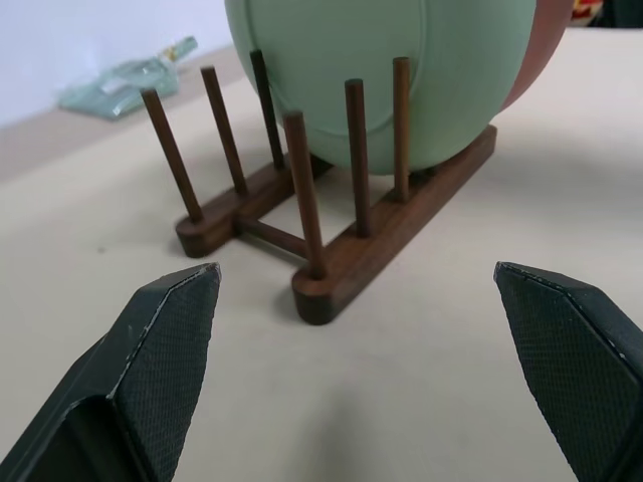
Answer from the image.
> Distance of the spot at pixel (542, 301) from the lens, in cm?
8.2 centimeters.
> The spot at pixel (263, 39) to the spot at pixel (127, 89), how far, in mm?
352 millimeters.
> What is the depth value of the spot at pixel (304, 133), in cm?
15.4 centimeters.
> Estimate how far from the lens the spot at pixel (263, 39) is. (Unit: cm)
24.2 centimeters.
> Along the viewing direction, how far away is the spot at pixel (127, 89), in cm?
51.0 centimeters.
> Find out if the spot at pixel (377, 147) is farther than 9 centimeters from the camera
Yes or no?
Yes.
